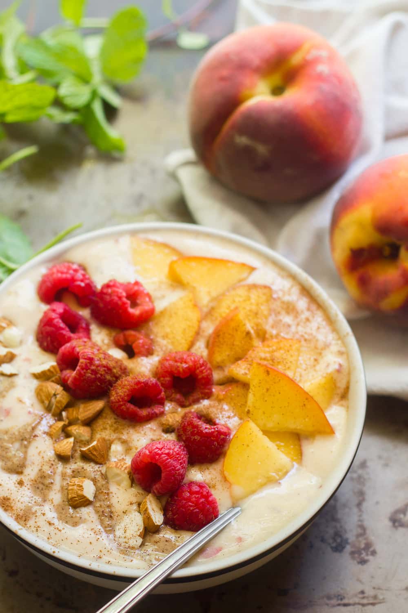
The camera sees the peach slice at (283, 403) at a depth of 12 in.
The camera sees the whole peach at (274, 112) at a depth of 15 in.
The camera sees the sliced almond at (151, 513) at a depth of 11 in.
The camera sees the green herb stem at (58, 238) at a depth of 15 in.
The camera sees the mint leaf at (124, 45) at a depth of 18 in.
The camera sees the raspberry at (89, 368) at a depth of 12 in.
